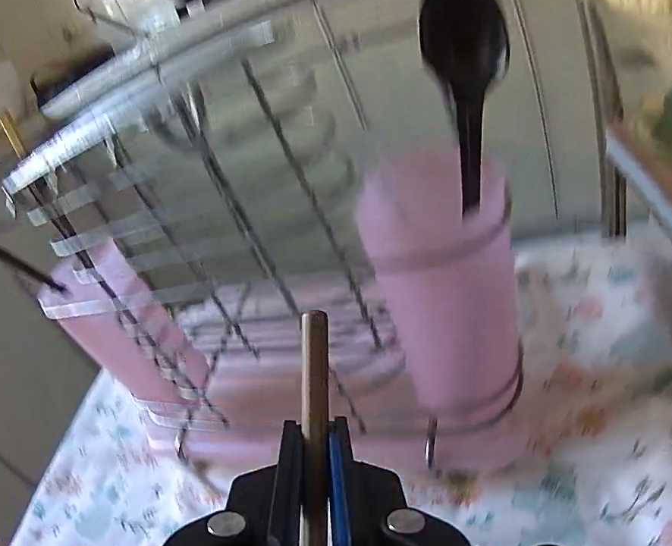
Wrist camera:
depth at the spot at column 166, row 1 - 1319 millimetres.
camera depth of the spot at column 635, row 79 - 385 millimetres.
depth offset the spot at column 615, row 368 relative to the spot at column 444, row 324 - 62 millimetres.
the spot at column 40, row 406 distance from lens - 869 millimetres.
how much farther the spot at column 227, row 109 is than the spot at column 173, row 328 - 700 millimetres.
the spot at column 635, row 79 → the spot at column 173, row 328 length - 494 millimetres.
